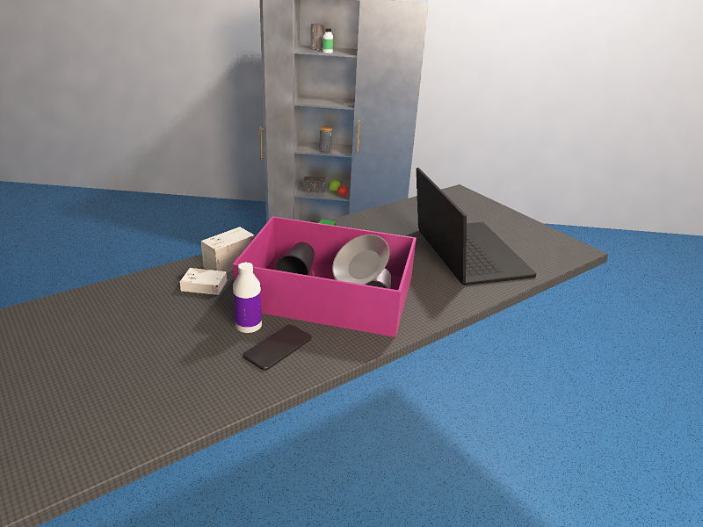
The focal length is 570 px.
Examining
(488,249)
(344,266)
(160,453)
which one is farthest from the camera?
(488,249)

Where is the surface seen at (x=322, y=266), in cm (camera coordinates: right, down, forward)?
(-7.6, 0.8, 150.6)

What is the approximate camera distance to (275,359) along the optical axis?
1.165 metres

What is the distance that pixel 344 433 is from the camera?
82.92 inches

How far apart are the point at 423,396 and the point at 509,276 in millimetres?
956

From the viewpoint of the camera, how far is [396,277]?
1474mm

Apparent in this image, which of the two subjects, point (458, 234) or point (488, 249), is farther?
point (488, 249)

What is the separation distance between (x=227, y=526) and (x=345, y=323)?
0.913 metres

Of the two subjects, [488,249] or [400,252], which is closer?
[400,252]

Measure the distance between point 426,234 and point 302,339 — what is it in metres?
0.592

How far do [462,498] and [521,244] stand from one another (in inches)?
34.43

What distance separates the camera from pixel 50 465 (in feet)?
3.031

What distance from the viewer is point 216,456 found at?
1.987 m

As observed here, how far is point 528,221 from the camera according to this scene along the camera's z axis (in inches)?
71.47

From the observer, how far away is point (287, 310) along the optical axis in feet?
4.248

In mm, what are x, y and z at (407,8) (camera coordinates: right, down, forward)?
(268, -1226, 2723)

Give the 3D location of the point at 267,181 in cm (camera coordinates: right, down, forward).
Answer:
(-43.0, -42.1, 290.6)

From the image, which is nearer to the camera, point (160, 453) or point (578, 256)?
point (160, 453)

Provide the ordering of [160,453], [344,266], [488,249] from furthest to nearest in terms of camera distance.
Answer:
[488,249]
[344,266]
[160,453]

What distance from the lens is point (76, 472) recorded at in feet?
3.000

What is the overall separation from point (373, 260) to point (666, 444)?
153.8 centimetres

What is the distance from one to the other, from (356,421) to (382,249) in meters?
1.032

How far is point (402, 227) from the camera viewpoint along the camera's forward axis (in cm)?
173.4
